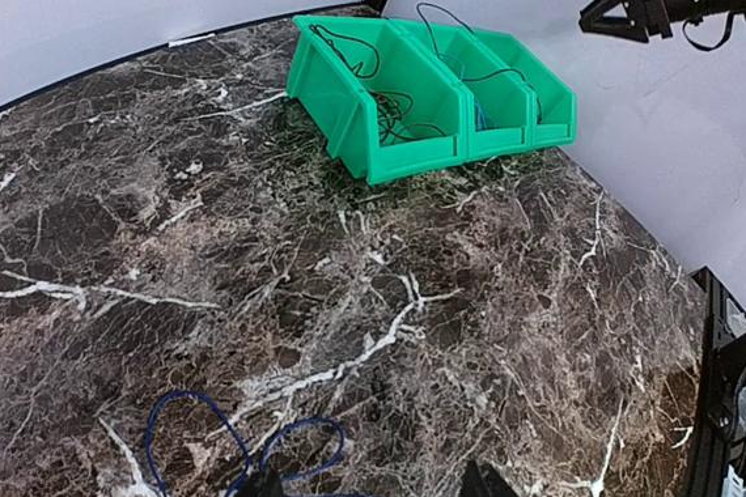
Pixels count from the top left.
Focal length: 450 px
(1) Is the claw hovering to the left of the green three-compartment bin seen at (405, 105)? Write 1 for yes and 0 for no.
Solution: 1
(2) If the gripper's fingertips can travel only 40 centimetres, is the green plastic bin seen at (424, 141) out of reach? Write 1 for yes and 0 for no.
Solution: 0
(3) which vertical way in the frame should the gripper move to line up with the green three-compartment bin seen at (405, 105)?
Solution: up
